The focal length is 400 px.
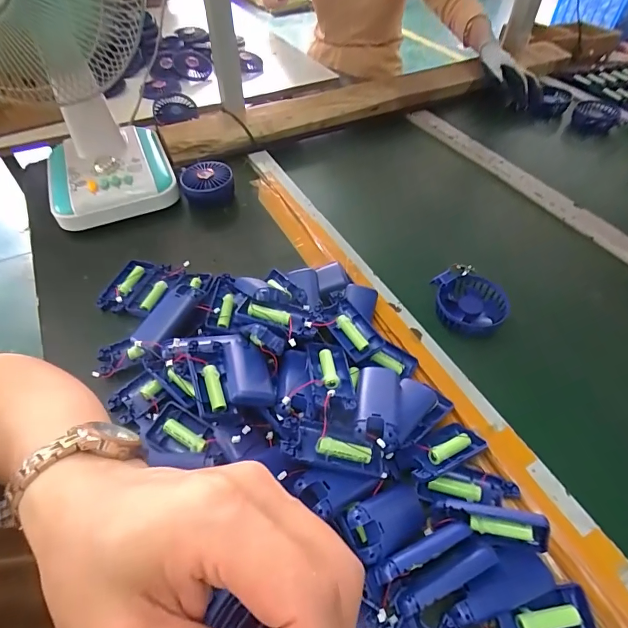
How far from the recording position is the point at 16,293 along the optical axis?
1.48 metres

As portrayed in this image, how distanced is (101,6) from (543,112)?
33.48 inches

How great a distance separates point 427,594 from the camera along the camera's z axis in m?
0.31

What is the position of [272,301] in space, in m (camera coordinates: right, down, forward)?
(-0.048, -0.014, 0.462)

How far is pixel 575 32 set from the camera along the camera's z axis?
0.97m

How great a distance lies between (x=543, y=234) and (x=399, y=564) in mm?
646

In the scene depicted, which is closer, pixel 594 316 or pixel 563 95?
pixel 594 316

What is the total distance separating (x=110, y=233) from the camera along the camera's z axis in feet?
2.12

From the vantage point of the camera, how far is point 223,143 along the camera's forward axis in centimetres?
74.1

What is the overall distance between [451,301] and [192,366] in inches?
13.31

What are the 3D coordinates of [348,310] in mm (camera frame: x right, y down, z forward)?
(43, -5, 491)

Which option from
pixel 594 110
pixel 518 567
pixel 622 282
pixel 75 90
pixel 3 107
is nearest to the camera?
pixel 518 567

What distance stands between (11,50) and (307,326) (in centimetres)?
43.8

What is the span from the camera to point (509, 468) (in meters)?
0.40

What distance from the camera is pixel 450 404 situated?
1.440 feet

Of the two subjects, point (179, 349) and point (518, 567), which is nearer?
point (518, 567)

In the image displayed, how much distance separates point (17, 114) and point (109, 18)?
28.9 cm

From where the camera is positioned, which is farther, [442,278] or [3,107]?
[3,107]

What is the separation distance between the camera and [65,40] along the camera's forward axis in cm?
54.0

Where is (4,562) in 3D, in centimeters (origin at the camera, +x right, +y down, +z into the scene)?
(-17.9, 14.4, 23.1)

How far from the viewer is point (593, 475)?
458mm

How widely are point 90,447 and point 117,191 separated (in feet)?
1.76

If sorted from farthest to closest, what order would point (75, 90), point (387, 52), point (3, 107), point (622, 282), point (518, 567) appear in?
1. point (387, 52)
2. point (3, 107)
3. point (622, 282)
4. point (75, 90)
5. point (518, 567)
